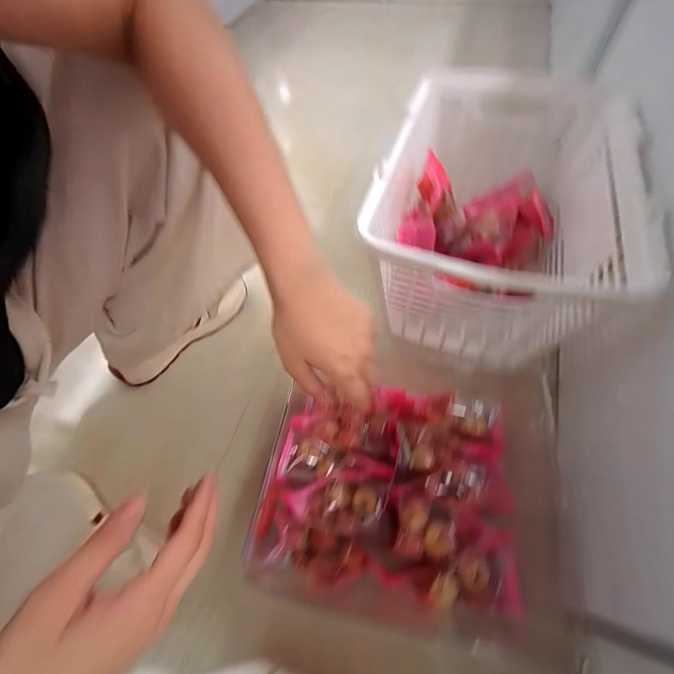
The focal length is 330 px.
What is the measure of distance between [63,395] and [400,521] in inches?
24.16

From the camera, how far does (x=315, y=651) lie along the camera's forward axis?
0.334 metres

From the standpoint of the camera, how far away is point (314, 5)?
1499 mm

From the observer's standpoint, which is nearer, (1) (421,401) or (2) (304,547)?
(2) (304,547)

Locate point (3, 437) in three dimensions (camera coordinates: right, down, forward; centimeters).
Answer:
(-30.7, 9.3, 30.1)

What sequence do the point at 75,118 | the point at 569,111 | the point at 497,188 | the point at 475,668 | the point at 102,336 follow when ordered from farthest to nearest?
the point at 497,188 → the point at 569,111 → the point at 102,336 → the point at 475,668 → the point at 75,118

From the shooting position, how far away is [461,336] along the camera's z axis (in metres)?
0.526

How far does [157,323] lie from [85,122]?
26.3cm

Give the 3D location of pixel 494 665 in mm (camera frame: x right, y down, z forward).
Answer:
(162, 338, 327)

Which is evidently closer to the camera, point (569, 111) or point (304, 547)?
point (304, 547)

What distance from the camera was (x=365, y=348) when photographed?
0.894 feet

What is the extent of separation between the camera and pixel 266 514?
0.369 metres

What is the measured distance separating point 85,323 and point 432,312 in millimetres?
484

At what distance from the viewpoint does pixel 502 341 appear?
49.3 centimetres

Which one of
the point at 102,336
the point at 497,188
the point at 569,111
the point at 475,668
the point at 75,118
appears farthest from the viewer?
the point at 497,188

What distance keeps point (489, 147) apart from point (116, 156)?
60.2 centimetres

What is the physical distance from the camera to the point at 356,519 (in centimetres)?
35.9

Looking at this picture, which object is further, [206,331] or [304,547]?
[206,331]

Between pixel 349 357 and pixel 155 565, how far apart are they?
0.588 ft

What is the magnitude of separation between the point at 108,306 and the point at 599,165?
72.8 centimetres

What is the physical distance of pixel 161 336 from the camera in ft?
1.597

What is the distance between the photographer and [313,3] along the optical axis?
1.490 metres

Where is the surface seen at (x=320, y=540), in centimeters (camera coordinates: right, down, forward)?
(-1.8, 22.4, 35.4)
